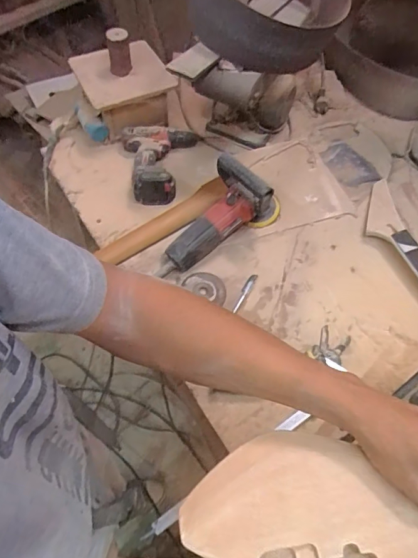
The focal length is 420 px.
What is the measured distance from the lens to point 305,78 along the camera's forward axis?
109.4 cm

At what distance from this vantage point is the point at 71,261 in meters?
0.331

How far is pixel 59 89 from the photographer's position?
1538mm

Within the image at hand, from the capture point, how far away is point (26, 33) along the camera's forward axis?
168.2 cm

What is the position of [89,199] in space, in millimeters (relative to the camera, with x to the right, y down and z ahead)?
(-265, -177, 917)

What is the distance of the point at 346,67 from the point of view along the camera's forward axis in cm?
100.9

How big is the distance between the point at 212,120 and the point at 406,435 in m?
0.854

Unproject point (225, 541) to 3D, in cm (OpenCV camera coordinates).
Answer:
(1.3, 21.2, 35.7)

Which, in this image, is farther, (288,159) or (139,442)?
(139,442)

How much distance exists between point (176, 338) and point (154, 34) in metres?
1.756

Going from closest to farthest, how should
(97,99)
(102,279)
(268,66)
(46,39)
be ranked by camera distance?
(102,279)
(268,66)
(97,99)
(46,39)

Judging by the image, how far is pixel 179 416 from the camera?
134.3 centimetres

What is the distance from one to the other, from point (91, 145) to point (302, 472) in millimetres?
867

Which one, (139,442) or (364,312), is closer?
(364,312)

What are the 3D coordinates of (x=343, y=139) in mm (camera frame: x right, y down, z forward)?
(330, -345, 1030)

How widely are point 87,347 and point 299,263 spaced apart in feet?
2.951

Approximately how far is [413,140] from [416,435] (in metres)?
0.882

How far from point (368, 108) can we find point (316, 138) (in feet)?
0.596

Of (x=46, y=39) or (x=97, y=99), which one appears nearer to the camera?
(x=97, y=99)

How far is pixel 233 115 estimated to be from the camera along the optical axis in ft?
3.205

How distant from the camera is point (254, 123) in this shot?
99.1cm

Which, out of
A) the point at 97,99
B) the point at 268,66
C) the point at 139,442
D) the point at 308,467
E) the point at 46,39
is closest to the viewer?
the point at 308,467

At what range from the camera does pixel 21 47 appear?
1.664 metres
